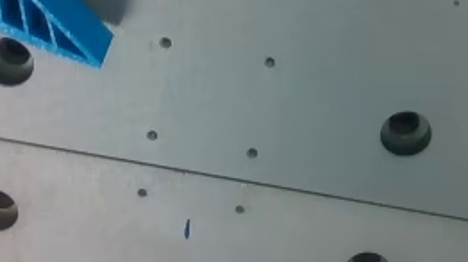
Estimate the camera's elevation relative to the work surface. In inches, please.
13.5
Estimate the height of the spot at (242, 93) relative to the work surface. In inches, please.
0.0
